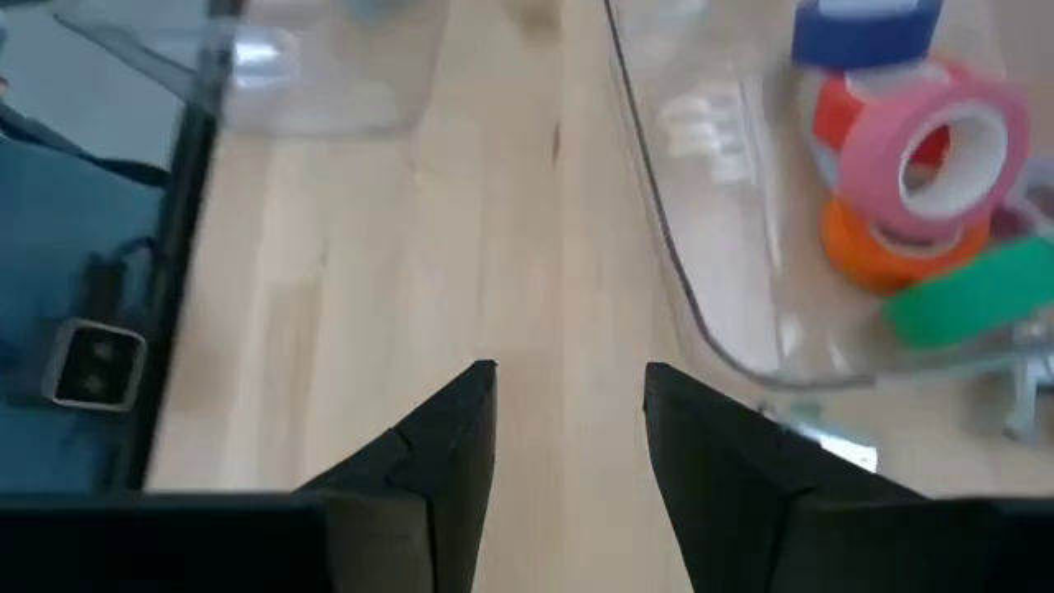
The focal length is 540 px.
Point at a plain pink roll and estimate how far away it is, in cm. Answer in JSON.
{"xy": [972, 106], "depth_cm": 19.7}
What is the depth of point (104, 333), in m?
0.286
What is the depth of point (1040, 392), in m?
0.231
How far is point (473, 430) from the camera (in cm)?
7.8
